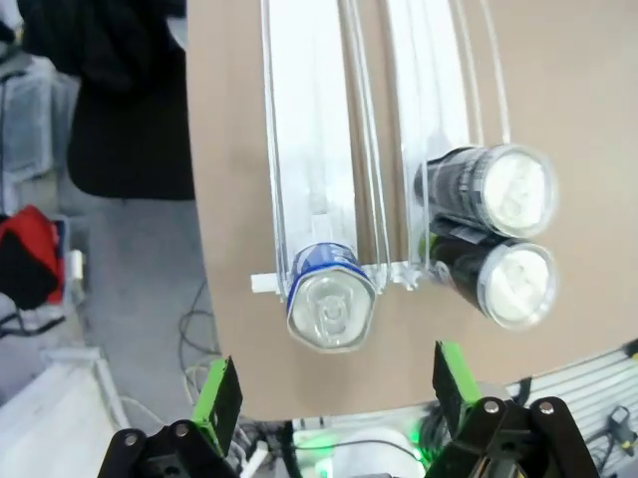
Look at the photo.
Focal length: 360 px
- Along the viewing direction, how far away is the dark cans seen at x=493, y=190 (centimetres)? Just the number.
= 18.9
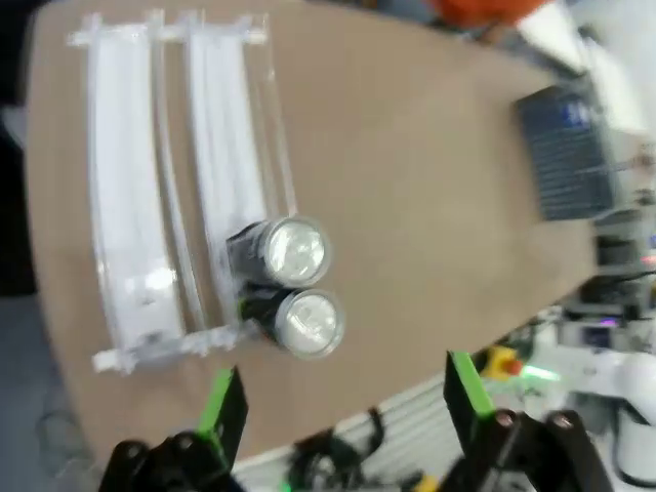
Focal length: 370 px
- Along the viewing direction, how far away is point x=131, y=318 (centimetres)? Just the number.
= 33.5
